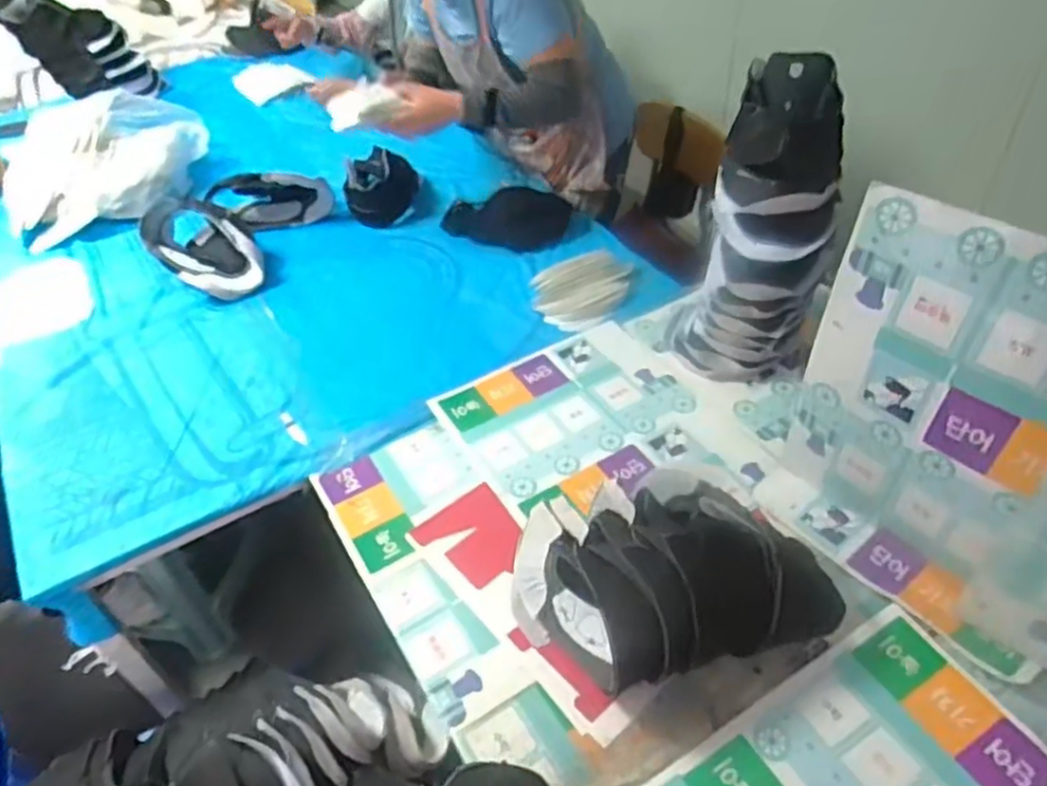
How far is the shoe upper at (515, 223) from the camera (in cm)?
160.5
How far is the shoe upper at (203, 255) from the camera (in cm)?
155.9
